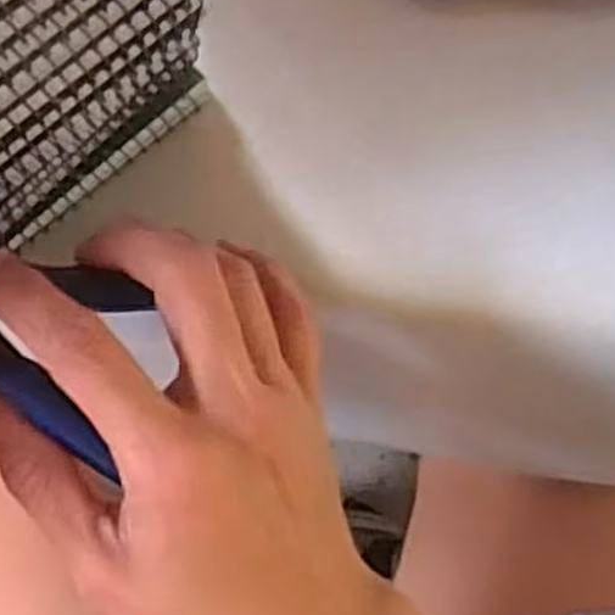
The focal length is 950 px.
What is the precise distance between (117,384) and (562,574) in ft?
1.048

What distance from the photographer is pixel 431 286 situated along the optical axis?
322 mm

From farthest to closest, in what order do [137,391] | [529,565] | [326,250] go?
1. [529,565]
2. [326,250]
3. [137,391]

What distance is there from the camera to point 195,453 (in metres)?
0.234

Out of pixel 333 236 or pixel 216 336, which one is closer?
pixel 216 336

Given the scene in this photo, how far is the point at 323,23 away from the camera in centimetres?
34.4

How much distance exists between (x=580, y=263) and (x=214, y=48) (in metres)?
0.150

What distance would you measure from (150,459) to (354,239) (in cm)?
12.4

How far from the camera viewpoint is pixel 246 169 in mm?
329

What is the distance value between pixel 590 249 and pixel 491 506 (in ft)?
0.634

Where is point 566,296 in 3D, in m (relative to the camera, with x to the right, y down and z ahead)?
(0.087, -0.004, 0.328)

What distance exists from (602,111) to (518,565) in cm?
23.3

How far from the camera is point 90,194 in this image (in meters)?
0.319

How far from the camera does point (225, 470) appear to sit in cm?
23.8

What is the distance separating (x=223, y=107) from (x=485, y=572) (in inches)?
10.83

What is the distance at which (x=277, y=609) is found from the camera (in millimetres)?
253

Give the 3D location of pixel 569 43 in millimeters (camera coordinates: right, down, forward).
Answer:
(97, -99, 354)

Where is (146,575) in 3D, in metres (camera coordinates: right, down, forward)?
(-0.041, 0.067, 0.243)

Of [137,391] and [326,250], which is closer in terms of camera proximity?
[137,391]

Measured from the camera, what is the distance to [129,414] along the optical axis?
0.755ft

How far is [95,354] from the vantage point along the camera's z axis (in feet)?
0.760

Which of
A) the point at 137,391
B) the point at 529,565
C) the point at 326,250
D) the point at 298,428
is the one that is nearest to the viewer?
the point at 137,391

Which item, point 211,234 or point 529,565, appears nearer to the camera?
point 211,234
